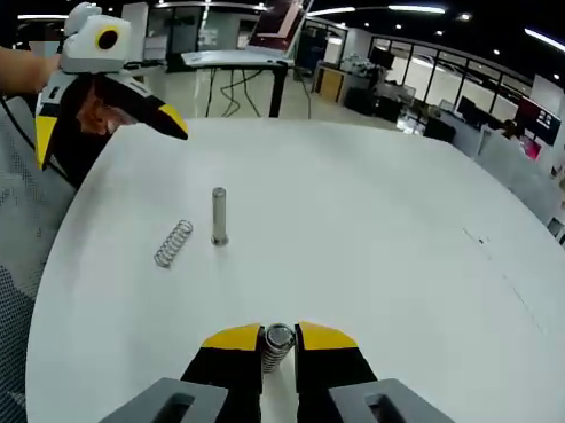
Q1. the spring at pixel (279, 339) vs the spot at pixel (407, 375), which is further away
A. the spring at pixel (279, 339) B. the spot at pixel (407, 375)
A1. B

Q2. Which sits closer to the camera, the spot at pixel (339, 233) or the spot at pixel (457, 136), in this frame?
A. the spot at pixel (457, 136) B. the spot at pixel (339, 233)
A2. B

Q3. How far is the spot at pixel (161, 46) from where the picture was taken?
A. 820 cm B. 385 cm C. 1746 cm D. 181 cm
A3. B

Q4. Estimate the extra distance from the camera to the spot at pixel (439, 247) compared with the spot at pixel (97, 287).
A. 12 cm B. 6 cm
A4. A

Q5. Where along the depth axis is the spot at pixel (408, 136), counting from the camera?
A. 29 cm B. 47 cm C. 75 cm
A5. C

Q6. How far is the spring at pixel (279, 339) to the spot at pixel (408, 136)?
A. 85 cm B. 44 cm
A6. A

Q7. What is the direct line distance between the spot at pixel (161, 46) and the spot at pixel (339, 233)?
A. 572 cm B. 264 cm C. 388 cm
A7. A

